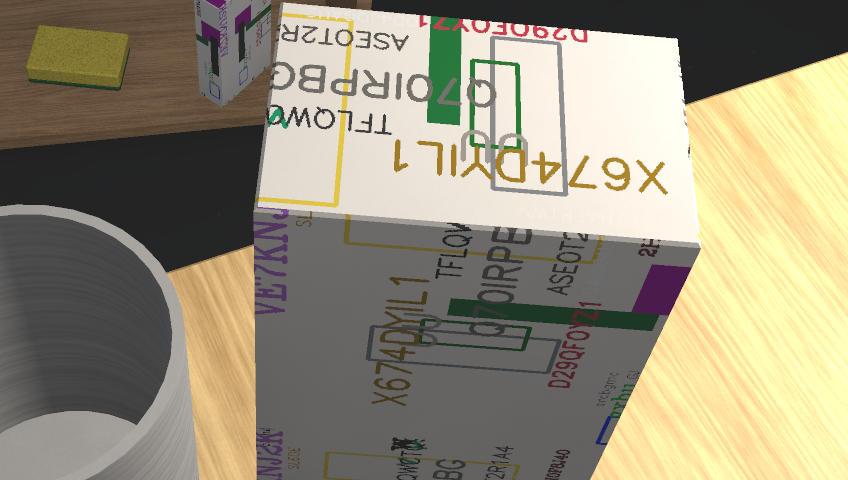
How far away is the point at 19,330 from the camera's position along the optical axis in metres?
0.369

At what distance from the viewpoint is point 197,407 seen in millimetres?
422

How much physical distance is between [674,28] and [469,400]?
61.72 inches

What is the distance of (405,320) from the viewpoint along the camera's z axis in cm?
30.7

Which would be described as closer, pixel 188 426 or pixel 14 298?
pixel 188 426

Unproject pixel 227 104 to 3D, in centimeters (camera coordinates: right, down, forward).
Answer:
(-24.8, -17.1, 164.8)

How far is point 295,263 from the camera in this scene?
28.9 centimetres

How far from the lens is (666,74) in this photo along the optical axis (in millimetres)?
307

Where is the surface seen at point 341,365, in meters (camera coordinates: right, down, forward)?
(-0.021, 0.031, 0.325)

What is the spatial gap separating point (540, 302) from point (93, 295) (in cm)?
12.9

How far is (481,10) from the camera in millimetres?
1814

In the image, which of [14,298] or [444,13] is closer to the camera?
[14,298]

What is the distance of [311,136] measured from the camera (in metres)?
0.286

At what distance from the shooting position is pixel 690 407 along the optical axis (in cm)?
44.0

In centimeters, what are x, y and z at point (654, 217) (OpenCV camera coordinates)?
(5.0, -0.5, 28.2)

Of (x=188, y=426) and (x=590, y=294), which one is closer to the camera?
(x=590, y=294)

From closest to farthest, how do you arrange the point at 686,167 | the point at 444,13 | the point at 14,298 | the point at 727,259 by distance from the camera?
the point at 686,167 → the point at 14,298 → the point at 727,259 → the point at 444,13

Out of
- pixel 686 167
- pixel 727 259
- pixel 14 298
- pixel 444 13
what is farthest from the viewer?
pixel 444 13

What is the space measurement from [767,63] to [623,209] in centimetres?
160.5

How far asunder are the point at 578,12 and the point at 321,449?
1.534 m

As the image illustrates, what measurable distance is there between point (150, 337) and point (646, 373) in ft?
0.581

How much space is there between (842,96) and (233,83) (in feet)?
3.881

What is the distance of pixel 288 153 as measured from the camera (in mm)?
282
